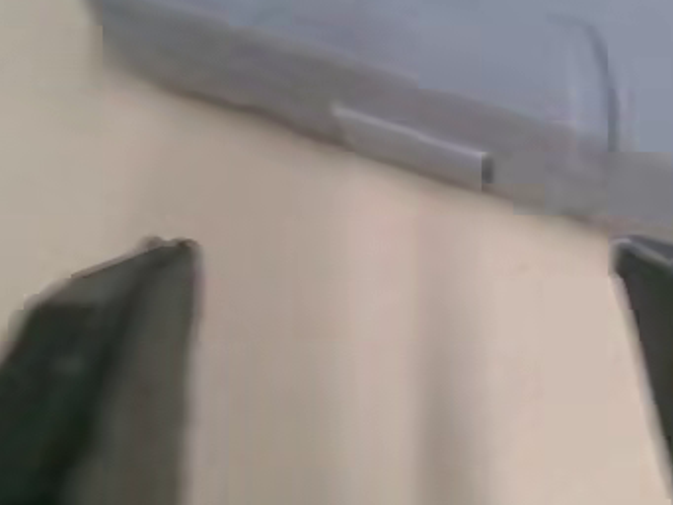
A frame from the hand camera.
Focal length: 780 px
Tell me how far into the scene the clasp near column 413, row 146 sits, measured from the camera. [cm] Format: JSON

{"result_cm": 18.4}

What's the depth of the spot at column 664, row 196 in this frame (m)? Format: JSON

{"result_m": 0.159}

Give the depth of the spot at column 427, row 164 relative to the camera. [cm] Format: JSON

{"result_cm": 18.6}

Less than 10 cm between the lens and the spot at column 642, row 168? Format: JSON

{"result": false}

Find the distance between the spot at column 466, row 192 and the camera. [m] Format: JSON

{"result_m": 0.190}

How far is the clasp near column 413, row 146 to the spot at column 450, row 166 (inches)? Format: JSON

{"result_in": 0.4}

